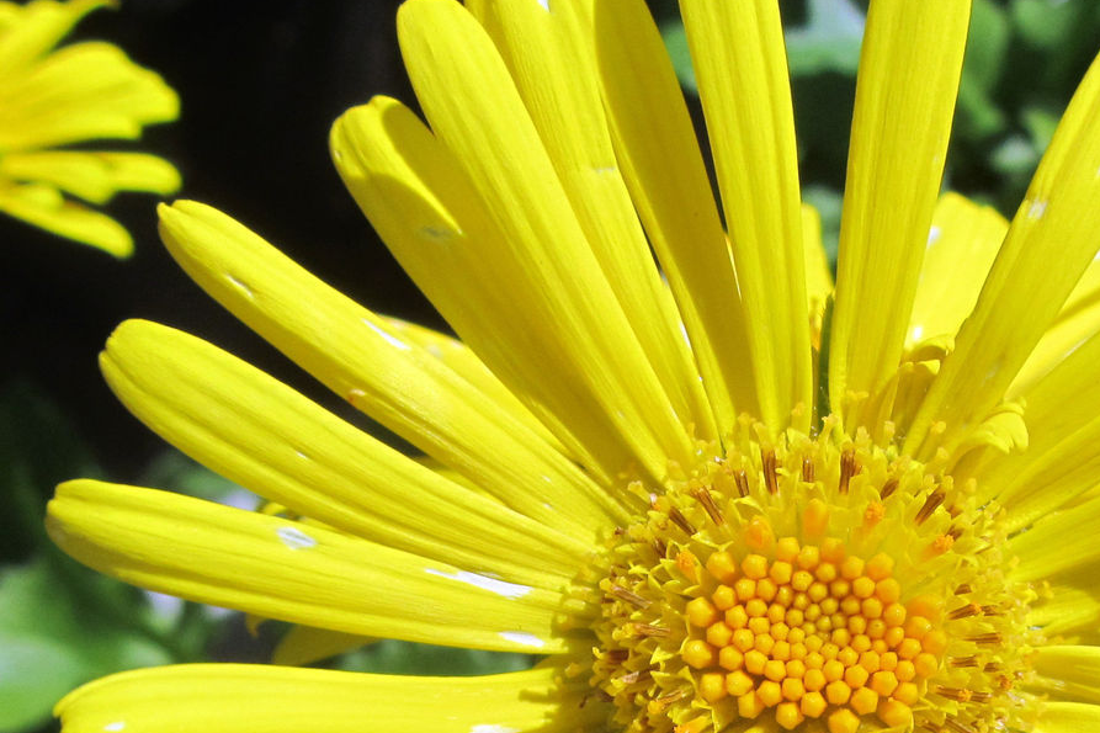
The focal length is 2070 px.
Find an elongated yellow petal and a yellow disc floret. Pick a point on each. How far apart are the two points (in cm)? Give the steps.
Elongated yellow petal: pixel (291, 569), depth ~ 7.8 cm
Yellow disc floret: pixel (813, 643), depth ~ 8.2 cm
Offset in the image plane ~ 2.0 cm
Depth offset = 8.2 - 7.8 = 0.4 cm
Straight-line distance = sqrt(offset in the image plane**2 + depth offset**2) = sqrt(2.0**2 + 0.4**2) = 2.0 cm
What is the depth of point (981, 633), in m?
0.083
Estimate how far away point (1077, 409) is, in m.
0.082
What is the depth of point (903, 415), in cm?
8.6
